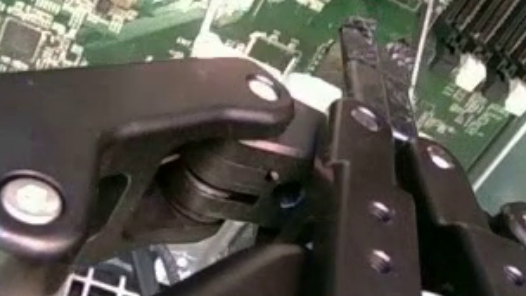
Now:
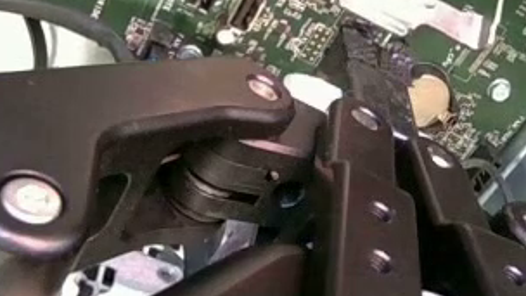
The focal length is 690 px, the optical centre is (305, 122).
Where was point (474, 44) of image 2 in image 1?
hidden
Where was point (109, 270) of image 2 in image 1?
out of view
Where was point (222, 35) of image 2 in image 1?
hidden
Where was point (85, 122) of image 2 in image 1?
on the gripper
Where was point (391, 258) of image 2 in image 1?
on the gripper
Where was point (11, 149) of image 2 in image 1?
on the gripper
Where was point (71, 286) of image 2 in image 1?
out of view
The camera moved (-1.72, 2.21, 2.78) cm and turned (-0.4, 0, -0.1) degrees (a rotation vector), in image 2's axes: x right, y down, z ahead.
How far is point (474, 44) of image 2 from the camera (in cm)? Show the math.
Match in image 1: hidden, so can't triangulate
Estimated depth ≈ 21.2 cm
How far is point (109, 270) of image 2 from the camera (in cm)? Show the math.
Match in image 1: out of view, so can't triangulate
Estimated depth ≈ 15.5 cm
